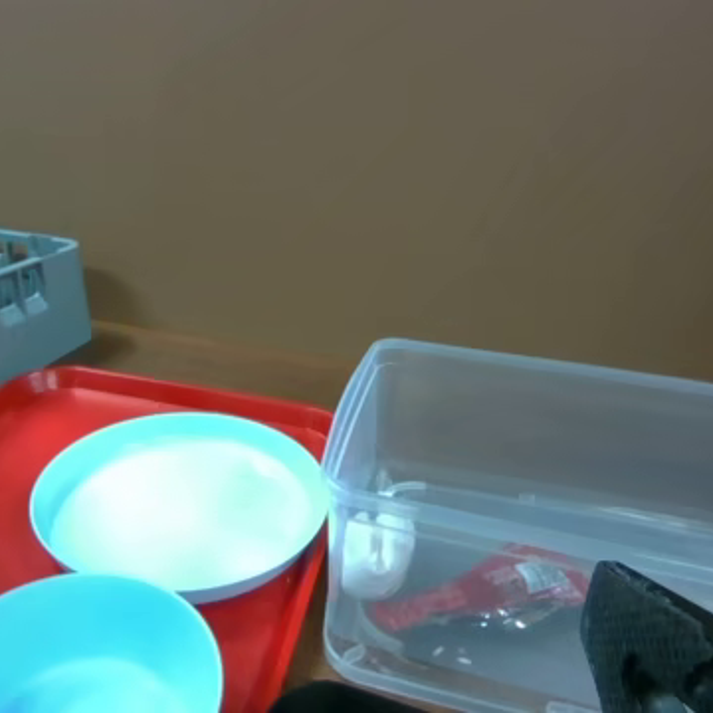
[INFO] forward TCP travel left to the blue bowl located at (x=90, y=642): 14.0 centimetres
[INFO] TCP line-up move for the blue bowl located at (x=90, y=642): left by 8.6 centimetres; down by 17.1 centimetres
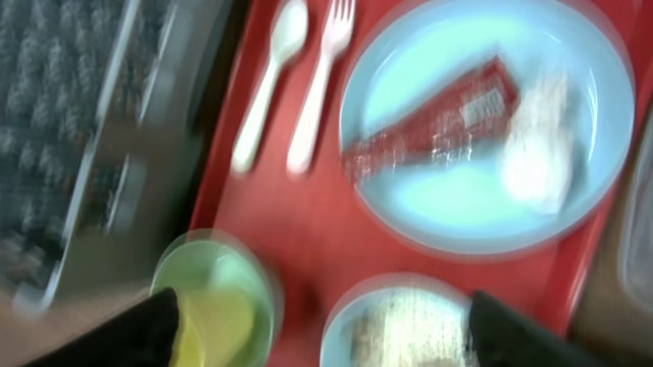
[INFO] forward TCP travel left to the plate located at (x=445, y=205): 14.6 centimetres
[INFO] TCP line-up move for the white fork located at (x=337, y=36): right by 1.0 centimetres; up by 6.8 centimetres
